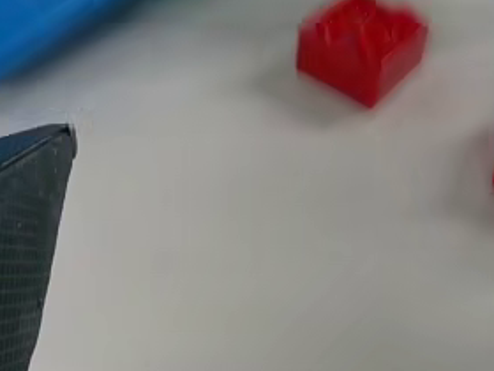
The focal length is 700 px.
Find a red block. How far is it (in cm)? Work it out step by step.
Pixel: (362, 45)
Edges: (313, 17), (410, 72)
Size in the image = √((410 − 313)² + (72 − 17)²) = 112 px
Actual size ≈ 3.7 cm
Distance = focal length × actual size ÷ size in the image = 700 × 3.7 ÷ 112 = 23.1 cm
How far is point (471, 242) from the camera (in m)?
0.185
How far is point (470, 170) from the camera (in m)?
0.206
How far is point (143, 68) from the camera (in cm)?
23.9
